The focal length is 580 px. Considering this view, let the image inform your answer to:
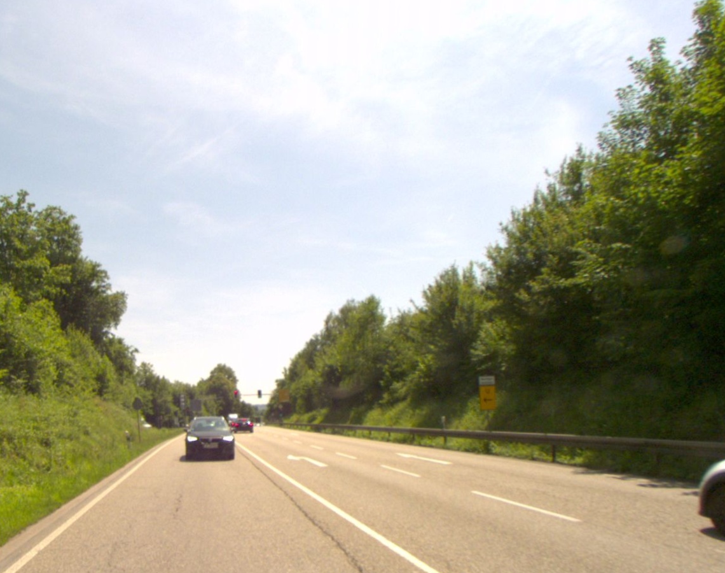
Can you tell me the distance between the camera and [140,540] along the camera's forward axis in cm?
676

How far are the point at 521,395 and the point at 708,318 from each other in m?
12.6

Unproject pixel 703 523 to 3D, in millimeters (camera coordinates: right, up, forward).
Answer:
(4500, -3331, 9099)

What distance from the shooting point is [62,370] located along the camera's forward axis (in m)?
24.4

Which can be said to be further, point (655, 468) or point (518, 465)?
point (518, 465)

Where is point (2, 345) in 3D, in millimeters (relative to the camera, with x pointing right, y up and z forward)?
(-12471, -1681, 17978)

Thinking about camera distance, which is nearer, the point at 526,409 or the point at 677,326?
the point at 677,326

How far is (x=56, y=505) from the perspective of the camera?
8.90 metres

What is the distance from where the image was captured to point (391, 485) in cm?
1290

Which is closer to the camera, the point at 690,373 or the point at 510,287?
the point at 690,373

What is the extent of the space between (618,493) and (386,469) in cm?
613

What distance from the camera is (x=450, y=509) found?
392 inches

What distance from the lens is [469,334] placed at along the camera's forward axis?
35082 millimetres

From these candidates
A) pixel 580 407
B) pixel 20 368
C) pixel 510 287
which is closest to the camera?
pixel 20 368

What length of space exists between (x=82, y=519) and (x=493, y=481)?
9434mm

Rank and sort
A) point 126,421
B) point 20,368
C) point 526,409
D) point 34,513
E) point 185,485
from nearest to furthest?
point 34,513 < point 185,485 < point 20,368 < point 526,409 < point 126,421

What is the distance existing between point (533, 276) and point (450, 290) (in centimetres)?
871

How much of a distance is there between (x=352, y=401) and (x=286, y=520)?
161 ft

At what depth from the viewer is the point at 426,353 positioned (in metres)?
36.6

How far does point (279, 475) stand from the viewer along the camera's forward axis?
14.6 meters

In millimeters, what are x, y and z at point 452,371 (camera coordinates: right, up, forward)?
(4701, -4930, 35498)

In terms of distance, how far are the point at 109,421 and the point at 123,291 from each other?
28.1 metres

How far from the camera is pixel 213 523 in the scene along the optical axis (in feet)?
26.4
